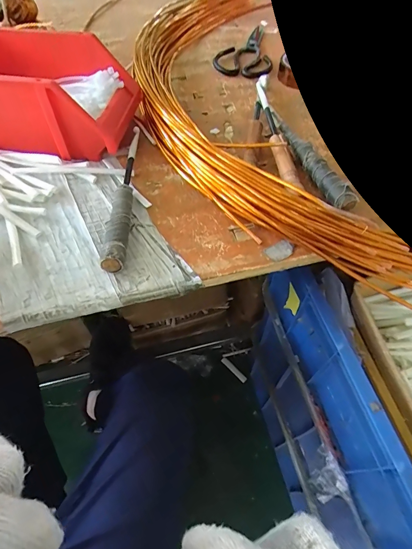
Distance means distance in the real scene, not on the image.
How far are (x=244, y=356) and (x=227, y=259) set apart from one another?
80.4 centimetres

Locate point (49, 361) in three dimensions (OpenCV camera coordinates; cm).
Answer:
(-54.0, 29.9, 113.5)

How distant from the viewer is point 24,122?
0.520 metres

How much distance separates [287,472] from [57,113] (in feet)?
3.271

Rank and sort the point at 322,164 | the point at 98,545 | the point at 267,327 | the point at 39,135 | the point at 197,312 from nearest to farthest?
the point at 98,545, the point at 322,164, the point at 39,135, the point at 267,327, the point at 197,312

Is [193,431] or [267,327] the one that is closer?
[267,327]

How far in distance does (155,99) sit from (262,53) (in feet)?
0.989

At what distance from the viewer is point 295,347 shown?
612 millimetres

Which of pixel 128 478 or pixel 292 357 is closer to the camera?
pixel 128 478

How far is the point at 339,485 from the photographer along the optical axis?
1.647 ft

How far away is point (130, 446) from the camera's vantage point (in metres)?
0.418

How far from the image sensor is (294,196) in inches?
17.20

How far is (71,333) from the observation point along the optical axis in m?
1.065

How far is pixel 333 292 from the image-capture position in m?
0.541

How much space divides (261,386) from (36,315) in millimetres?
850

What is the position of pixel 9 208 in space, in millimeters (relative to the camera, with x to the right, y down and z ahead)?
(-257, -86, 430)

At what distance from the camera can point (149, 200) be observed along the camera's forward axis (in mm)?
460

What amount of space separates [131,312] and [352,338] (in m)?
0.596

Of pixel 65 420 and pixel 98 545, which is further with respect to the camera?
pixel 65 420

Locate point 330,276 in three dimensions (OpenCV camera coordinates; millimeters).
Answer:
(207, 4, 549)

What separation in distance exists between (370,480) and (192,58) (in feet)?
2.720

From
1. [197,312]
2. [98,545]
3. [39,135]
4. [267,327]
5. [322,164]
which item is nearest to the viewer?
[98,545]

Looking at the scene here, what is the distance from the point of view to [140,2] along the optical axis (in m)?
0.917
